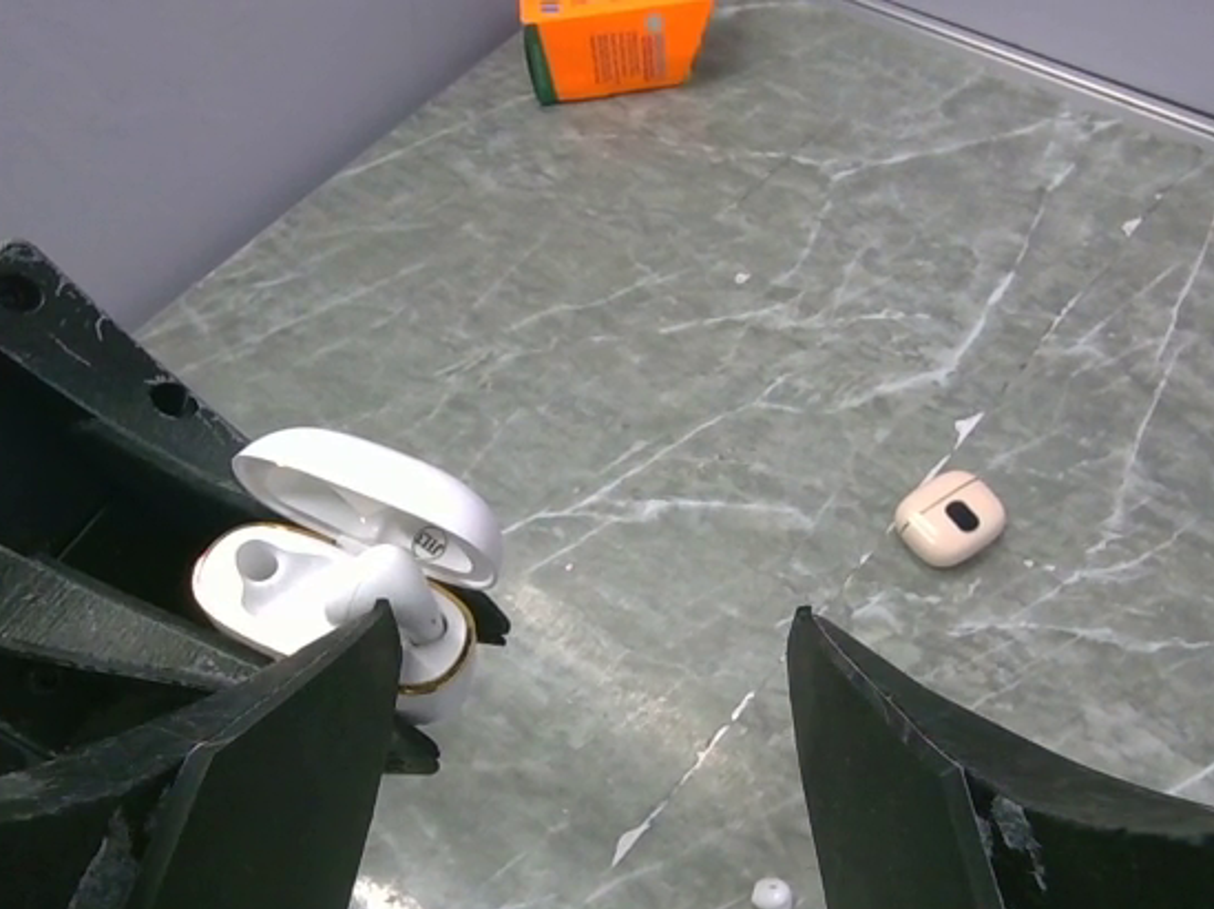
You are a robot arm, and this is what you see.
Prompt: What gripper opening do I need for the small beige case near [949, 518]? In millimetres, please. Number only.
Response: 54

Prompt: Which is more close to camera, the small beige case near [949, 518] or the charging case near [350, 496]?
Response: charging case

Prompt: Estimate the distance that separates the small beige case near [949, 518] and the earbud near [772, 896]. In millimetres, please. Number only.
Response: 209

